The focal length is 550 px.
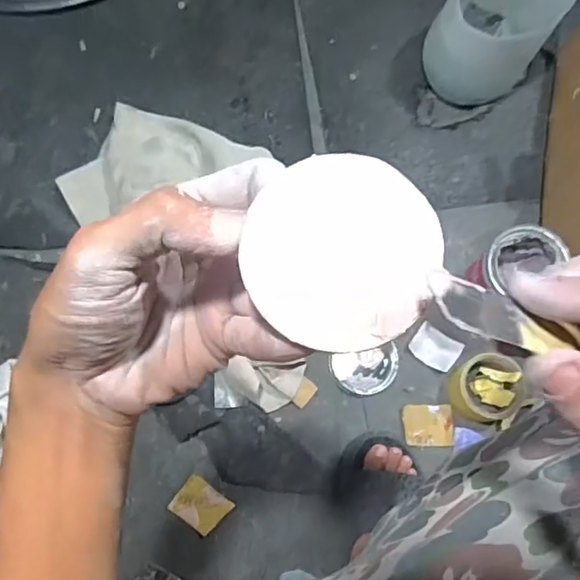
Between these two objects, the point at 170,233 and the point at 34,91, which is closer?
the point at 170,233

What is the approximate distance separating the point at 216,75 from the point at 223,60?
0.076 ft

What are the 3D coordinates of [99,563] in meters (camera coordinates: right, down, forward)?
(-0.100, 0.144, 0.263)

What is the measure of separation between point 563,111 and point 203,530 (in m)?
0.78

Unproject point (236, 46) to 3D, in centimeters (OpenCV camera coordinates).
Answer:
(-8.2, -33.9, 90.5)

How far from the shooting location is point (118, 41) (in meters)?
0.90

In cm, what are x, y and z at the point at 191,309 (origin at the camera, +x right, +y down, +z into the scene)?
(-4.3, 1.2, 24.1)

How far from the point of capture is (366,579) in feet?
1.07

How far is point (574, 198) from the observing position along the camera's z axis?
2.564 ft

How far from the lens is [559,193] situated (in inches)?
32.30

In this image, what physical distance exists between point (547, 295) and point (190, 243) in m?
0.12

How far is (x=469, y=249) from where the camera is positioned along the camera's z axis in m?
0.85

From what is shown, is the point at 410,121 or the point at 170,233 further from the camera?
the point at 410,121

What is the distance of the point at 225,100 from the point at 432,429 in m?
0.56

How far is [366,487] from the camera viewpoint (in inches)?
27.03

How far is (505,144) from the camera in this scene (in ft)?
2.94

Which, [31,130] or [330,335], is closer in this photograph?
[330,335]

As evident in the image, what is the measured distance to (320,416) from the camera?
29.02 inches

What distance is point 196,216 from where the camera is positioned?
192mm

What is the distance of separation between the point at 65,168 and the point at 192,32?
278 mm

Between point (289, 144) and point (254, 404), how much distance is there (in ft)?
1.26
